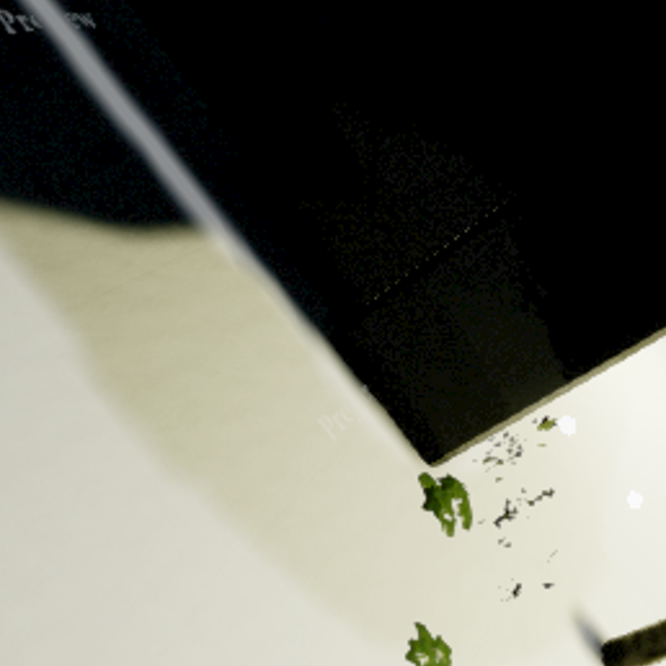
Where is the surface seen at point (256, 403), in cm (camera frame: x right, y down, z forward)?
(-34, 34, 410)

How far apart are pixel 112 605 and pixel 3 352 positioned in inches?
40.6

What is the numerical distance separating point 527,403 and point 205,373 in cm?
167

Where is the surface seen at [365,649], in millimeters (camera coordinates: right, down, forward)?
(171, 1417, 3762)

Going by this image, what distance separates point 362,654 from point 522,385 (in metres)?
1.54

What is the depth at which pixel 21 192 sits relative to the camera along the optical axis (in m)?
3.81

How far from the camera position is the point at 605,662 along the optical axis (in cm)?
492

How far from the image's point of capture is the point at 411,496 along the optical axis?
452cm

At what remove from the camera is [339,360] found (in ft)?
15.4

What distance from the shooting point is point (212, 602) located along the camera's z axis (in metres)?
3.38

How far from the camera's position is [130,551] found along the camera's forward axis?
3265mm

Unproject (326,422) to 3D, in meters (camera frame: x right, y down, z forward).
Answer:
(0.00, 0.46, 4.37)

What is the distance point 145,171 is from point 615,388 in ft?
16.7

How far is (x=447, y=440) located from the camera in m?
4.62

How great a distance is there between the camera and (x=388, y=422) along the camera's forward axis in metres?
4.71

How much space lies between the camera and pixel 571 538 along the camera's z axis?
17.8 feet
